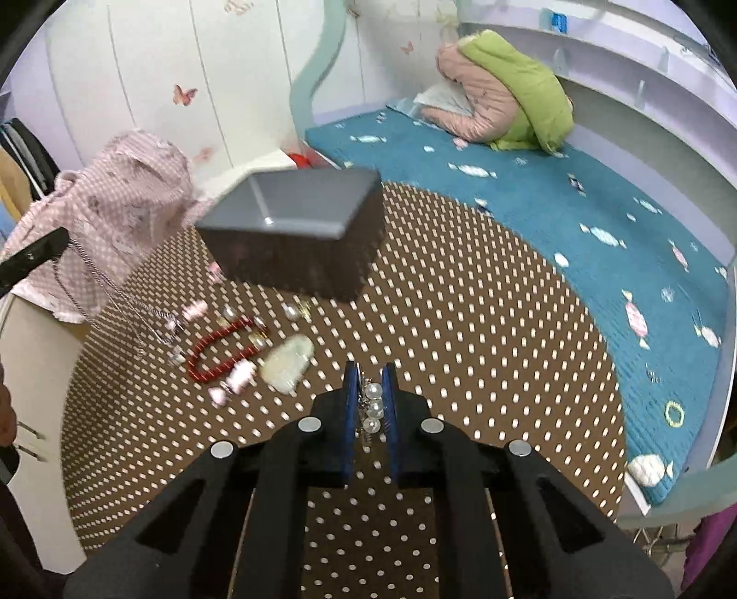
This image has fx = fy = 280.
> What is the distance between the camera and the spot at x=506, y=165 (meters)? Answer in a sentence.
Along the camera's viewing axis, the spot at x=506, y=165 is 0.901 m out.
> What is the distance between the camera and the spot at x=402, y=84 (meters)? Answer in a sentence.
Along the camera's viewing axis, the spot at x=402, y=84 is 1.310 m out.
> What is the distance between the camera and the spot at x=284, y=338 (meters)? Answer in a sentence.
Along the camera's viewing axis, the spot at x=284, y=338 is 0.209 m out.
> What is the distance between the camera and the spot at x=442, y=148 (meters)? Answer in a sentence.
Along the camera's viewing axis, the spot at x=442, y=148 is 1.006 m out.
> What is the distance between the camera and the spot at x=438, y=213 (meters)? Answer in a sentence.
Along the camera's viewing axis, the spot at x=438, y=213 is 0.284 m out.
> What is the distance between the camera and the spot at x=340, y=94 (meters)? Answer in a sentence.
Along the camera's viewing axis, the spot at x=340, y=94 is 1.221 m out.
